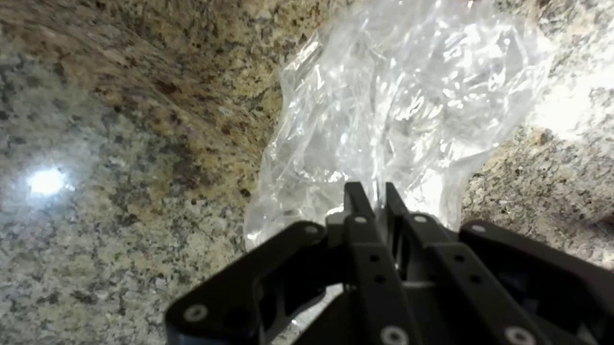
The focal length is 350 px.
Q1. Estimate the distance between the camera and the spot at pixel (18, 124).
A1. 21.4 centimeters.

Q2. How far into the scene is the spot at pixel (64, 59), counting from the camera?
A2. 19.4 centimeters.

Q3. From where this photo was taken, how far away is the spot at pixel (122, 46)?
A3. 25.2 centimeters.

